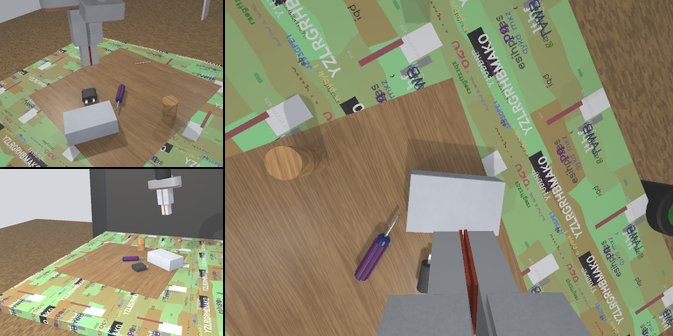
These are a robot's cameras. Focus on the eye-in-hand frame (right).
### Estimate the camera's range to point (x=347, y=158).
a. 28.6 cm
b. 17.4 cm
a

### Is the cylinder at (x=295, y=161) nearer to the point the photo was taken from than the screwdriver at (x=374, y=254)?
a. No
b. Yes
b

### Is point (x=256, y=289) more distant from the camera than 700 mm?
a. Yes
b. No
b

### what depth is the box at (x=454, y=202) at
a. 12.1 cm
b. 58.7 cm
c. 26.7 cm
c

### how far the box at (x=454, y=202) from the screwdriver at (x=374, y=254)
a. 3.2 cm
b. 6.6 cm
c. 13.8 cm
c

